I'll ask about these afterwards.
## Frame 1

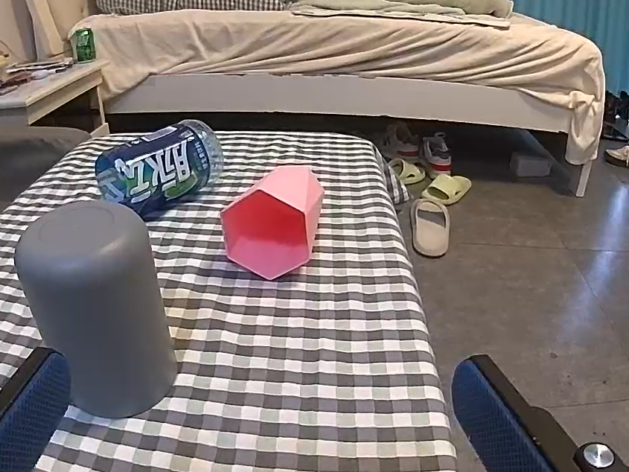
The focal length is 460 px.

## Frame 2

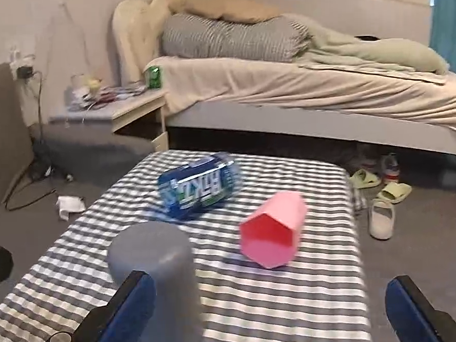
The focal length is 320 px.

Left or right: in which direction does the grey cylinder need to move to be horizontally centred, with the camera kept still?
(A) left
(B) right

B

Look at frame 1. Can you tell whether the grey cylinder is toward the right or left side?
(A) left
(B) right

A

